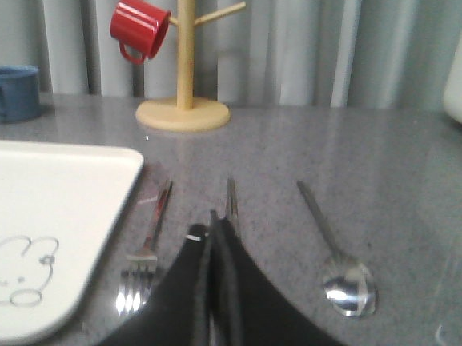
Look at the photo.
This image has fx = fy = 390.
The fork at (137, 278) and the tray at (37, 206) differ in distance from the gripper's fingertips, and the farther object is the tray.
Measured against the spoon at (348, 284), the tray at (37, 206) falls to the left in the image.
Vertical direction in the photo, the tray at (37, 206) to the spoon at (348, 284): down.
